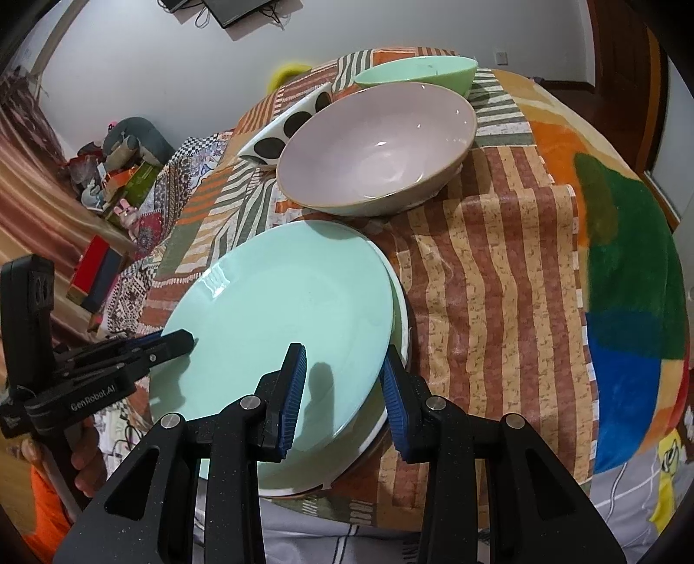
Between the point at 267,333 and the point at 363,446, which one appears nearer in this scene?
the point at 363,446

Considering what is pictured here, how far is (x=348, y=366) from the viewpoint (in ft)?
0.383

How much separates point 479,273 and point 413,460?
11.1 cm

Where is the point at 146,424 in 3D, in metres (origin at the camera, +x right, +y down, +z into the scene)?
(-0.212, 0.150, 0.210)

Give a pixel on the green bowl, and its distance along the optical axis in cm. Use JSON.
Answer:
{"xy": [417, 72], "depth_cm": 24.7}

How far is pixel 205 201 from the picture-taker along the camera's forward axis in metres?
0.387

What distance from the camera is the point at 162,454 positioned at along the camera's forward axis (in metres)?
0.049

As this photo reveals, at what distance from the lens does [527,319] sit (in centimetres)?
13.0

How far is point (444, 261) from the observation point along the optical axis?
0.143 metres

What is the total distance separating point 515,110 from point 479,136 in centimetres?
6.2

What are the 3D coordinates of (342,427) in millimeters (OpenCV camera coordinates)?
(1, 56, 98)

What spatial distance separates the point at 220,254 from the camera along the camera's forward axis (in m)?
0.270

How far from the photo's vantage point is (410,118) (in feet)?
0.624

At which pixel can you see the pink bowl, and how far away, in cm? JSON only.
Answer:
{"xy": [378, 152], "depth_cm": 21.6}

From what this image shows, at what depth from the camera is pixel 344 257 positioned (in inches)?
5.98

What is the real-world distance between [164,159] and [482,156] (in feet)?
5.839

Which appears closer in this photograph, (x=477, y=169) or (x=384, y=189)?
(x=477, y=169)

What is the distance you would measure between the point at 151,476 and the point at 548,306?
0.201m

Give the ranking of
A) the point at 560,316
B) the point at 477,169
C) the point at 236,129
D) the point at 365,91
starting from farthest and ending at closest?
the point at 236,129 → the point at 365,91 → the point at 477,169 → the point at 560,316
